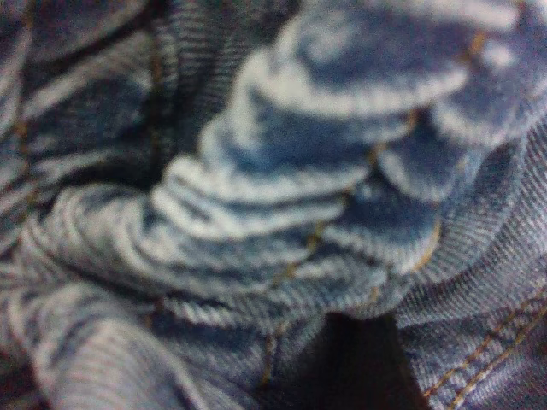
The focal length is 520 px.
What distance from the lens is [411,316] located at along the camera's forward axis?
105 mm

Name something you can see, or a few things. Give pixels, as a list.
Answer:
- puckered waistband [325,170]
